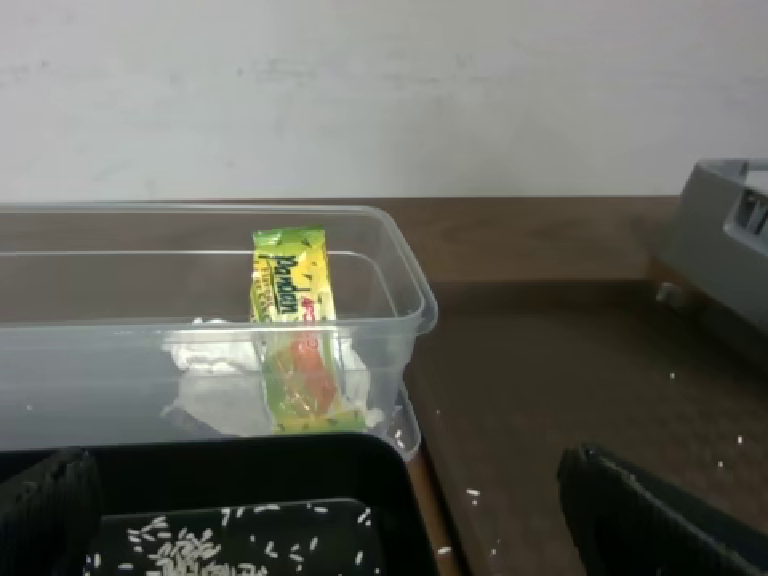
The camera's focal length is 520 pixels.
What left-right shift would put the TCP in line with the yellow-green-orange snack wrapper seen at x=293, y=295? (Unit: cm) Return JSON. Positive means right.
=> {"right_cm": -2.0}
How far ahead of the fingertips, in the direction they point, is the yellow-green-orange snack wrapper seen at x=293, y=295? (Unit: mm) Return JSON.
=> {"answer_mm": 210}
